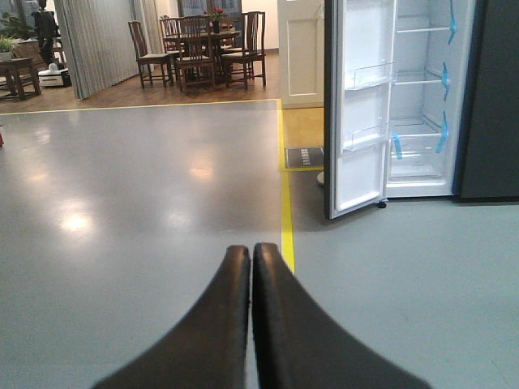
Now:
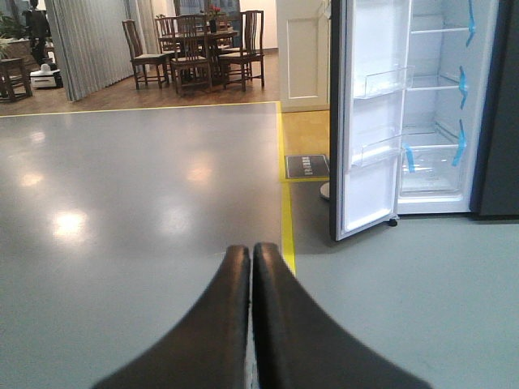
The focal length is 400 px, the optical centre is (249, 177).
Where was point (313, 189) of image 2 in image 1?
[310, 177]
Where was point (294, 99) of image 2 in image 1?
[294, 96]
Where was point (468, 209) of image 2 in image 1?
[451, 192]
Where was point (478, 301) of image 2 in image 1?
[454, 268]
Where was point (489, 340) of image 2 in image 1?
[461, 299]
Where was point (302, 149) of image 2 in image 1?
[301, 142]
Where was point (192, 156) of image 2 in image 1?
[197, 148]
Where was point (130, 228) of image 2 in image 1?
[142, 212]
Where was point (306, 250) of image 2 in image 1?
[303, 228]
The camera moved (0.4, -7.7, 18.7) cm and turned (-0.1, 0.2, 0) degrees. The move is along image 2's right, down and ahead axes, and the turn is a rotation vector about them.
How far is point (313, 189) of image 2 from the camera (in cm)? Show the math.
Match in image 1: (310, 177)
Lens distortion: small
Corrected for the turn = (310, 177) rotated by (0.1, -0.2, 0) degrees = (309, 176)
Shift in y = 176 - 189 = -13 px
Pixels from centre = 176 - 177 = -1 px
Depth = (focal length * move down - pixels from centre * move ahead) / shift = (400 * (-7.7) - (-1) * 18.7) / (-13) = (-3080 - (-18.7)) / (-13) = -3061.3 / (-13) = 235.5 cm
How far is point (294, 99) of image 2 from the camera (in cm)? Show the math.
Match in image 1: (294, 96)
Lens distortion: small
Corrected for the turn = (294, 96) rotated by (0.1, -0.2, 0) degrees = (293, 95)
Shift in y = 95 - 99 = -4 px, too small to triangulate
Estimated depth ~ 431.3 cm
